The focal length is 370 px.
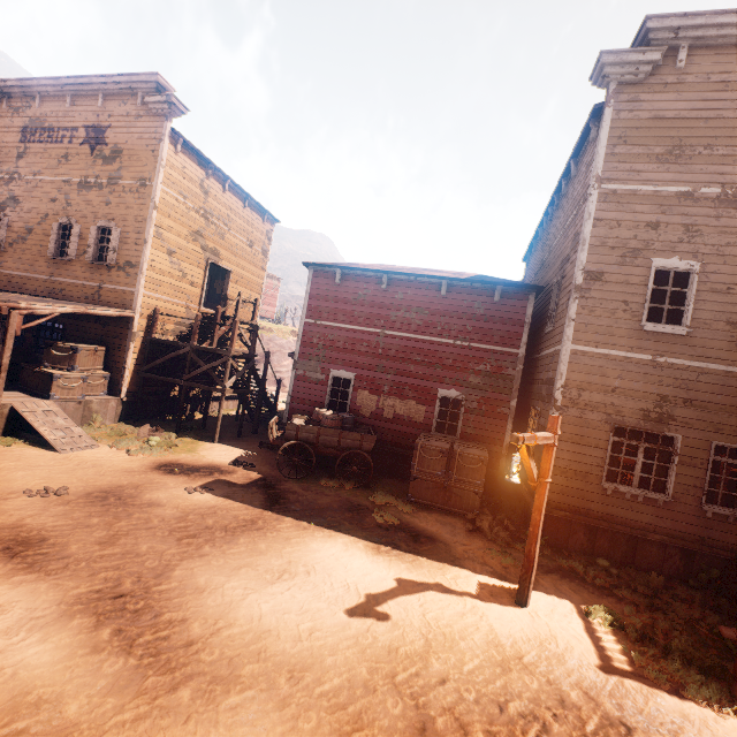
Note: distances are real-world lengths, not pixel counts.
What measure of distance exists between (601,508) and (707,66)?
10650mm

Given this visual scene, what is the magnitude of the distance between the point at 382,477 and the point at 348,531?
4639mm

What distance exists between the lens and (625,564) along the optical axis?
8711 mm

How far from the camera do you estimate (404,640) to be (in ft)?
16.9

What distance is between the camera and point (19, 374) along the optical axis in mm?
13055

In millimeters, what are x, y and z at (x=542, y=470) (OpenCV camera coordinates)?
(3063, 1789, 6469)

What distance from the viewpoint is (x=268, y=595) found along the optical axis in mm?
5605

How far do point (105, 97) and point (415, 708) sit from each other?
20.8 metres

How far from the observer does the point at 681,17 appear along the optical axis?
8.50 m

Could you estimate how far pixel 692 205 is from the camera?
8.55 meters

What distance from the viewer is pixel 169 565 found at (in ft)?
19.4

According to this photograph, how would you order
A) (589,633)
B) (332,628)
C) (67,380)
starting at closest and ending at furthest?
(332,628) < (589,633) < (67,380)

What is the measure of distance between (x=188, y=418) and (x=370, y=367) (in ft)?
27.8

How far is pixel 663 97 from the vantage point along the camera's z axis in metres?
8.80

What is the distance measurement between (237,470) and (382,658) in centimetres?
740

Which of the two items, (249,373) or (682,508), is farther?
(249,373)

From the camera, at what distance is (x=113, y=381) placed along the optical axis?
1376 centimetres

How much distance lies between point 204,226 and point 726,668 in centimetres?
1978

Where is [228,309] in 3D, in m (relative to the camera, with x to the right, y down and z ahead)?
(-7.11, -3.01, 18.72)

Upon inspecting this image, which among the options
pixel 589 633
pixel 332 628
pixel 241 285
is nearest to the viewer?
pixel 332 628

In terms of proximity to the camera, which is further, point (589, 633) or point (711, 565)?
point (711, 565)

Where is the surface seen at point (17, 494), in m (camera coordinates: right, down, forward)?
(-6.95, 2.50, 7.30)
